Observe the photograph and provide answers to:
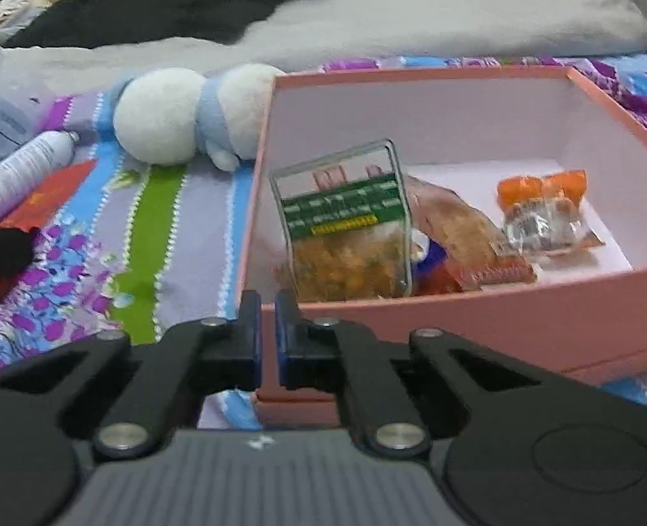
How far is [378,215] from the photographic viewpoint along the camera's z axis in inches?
12.51

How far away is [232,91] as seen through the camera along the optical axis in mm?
480

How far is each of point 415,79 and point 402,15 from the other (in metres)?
0.389

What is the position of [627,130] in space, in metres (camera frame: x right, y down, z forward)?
(0.286, -0.107, 0.359)

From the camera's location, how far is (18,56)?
0.671 metres

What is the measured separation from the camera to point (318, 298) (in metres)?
0.320

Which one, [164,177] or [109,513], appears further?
[164,177]

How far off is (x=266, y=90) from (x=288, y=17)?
44.7cm

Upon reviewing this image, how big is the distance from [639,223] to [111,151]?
621 mm

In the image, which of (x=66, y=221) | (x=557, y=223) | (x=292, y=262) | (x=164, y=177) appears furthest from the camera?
(x=164, y=177)

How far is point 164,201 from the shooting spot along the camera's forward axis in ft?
1.600

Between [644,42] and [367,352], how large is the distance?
3.657 ft

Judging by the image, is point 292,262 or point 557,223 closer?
point 292,262

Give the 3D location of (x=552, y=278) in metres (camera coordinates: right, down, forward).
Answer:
(0.200, 0.020, 0.380)

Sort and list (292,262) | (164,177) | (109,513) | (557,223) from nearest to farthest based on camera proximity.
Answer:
(109,513)
(292,262)
(557,223)
(164,177)

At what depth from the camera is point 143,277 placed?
15.99 inches

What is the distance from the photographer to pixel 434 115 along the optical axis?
475 mm

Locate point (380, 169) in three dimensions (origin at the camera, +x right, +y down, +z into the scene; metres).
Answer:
(0.039, -0.061, 0.310)

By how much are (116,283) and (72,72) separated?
0.470 m

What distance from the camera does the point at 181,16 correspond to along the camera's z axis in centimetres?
74.1

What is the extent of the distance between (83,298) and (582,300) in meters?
0.396

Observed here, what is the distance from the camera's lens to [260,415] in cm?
28.7
